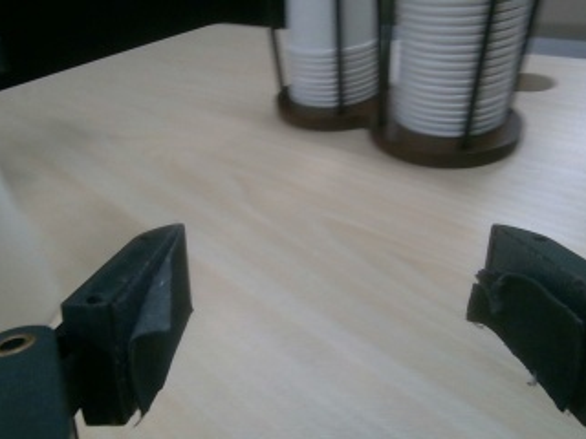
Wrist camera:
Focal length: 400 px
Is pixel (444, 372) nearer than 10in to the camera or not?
Yes
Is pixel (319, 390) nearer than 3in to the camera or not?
No
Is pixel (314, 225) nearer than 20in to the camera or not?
Yes
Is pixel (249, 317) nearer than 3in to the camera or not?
No
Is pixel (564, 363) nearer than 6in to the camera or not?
Yes
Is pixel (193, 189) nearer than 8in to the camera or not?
No
